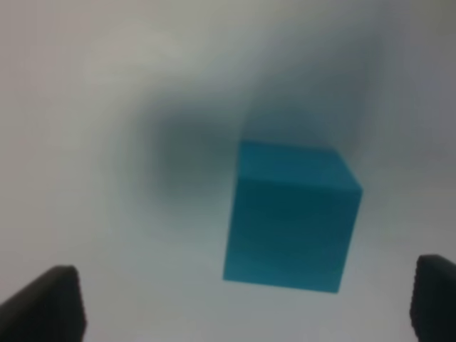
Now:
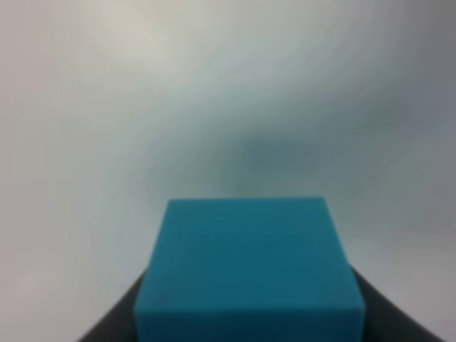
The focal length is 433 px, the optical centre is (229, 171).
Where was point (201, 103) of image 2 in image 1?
[180, 47]
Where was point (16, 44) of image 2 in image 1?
[14, 57]
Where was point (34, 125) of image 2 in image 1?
[52, 123]
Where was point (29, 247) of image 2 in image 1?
[86, 240]
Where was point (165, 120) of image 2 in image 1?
[156, 74]
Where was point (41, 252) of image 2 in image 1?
[98, 240]
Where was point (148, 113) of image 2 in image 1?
[140, 74]
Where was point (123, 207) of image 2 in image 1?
[151, 170]
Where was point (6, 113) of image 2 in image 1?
[26, 121]
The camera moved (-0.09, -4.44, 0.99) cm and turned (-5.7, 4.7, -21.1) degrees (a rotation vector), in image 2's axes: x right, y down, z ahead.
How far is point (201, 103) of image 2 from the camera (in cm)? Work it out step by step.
Match in image 1: (180, 47)
Lens distortion: small
With the camera's turn undone = (180, 47) rotated by (5.7, -4.7, 21.1) degrees = (200, -18)
Shift in y = -18 − 103 = -121 px
Pixels from centre = -18 − 171 = -189 px
Depth = (focal length × move down − pixels from centre × move ahead) ÷ shift = (433 × (-4.44) − (-189) × 0.99) ÷ (-121) = (-1922.52 − (-187.11)) ÷ (-121) = -1735.41 ÷ (-121) = 14.3 cm
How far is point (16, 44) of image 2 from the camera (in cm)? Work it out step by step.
Match in image 1: (14, 57)
Lens distortion: small
With the camera's turn undone = (14, 57) rotated by (5.7, -4.7, 21.1) degrees = (28, -79)
Shift in y = -79 − 44 = -123 px
Pixels from centre = -79 − 171 = -250 px
Depth = (focal length × move down − pixels from centre × move ahead) ÷ shift = (433 × (-4.44) − (-250) × 0.99) ÷ (-123) = (-1922.52 − (-247.5)) ÷ (-123) = -1675.02 ÷ (-123) = 13.6 cm
